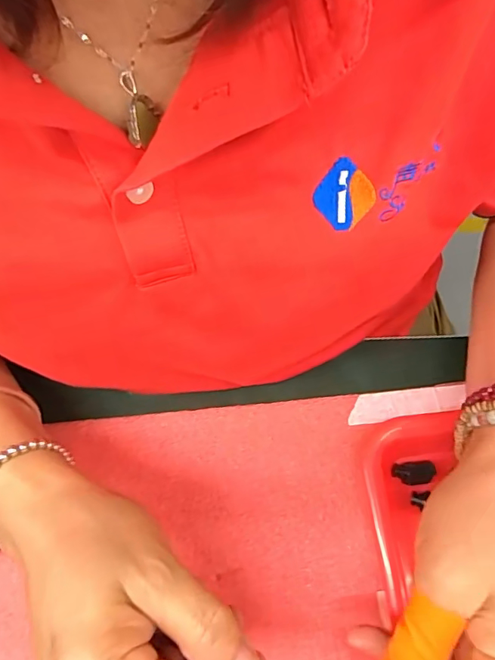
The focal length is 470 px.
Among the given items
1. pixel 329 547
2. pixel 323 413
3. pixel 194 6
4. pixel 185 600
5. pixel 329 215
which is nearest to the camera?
pixel 194 6

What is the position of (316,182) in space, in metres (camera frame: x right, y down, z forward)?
(0.029, -0.062, 0.198)

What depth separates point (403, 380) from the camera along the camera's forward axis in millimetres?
312

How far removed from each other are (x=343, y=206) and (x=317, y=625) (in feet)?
0.738

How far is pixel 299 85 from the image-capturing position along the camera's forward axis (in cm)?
14.3

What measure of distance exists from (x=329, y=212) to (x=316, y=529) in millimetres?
186

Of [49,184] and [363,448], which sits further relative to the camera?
[363,448]

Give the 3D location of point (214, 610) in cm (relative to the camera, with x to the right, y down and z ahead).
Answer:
(-1.3, 10.6, 17.8)

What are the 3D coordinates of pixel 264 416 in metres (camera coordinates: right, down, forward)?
(0.011, 0.057, 0.308)

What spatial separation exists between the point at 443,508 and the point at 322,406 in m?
0.126

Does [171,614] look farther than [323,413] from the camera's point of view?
No

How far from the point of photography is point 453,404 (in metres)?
0.302

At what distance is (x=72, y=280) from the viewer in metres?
0.221

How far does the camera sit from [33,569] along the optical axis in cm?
18.2

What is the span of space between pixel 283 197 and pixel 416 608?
0.172 m

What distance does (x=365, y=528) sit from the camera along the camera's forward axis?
0.280m

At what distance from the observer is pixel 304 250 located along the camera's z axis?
0.219 meters

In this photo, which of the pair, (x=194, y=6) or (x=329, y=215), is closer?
(x=194, y=6)

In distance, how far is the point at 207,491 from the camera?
0.964 ft

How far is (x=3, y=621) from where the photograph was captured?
270 mm

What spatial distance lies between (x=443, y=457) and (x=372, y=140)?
188 mm

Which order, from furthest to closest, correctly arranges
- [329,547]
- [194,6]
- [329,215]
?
[329,547]
[329,215]
[194,6]
